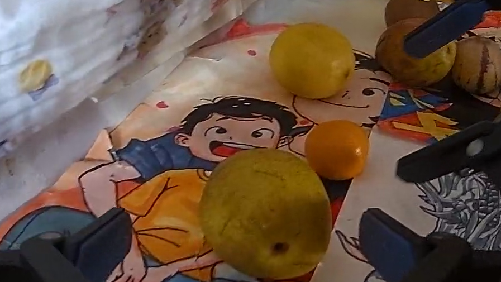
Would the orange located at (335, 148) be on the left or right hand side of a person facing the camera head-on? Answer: left
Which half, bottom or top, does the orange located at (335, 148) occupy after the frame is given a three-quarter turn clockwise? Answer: top
